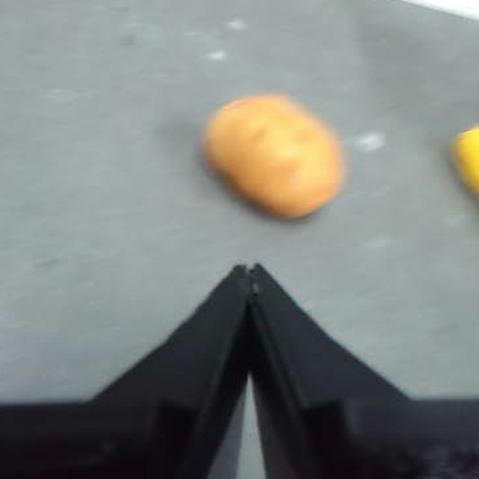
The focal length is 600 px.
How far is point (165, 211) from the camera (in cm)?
34.9
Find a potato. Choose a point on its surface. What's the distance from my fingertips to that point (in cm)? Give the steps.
Where the fingertips would meet: pixel (252, 307), depth: about 12.3 cm
Potato: pixel (276, 155), depth: about 33.9 cm
Forward = object depth - fingertip depth = 33.9 - 12.3 = 21.6 cm
Right of the fingertips: about 1.5 cm
Down from the fingertips: about -3.3 cm
Total distance = sqrt(forward^2 + right^2 + down^2) = sqrt(21.6^2 + 1.5^2 + (-3.3)^2) = 21.9 cm
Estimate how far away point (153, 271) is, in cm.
31.2
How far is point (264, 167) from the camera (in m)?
0.341
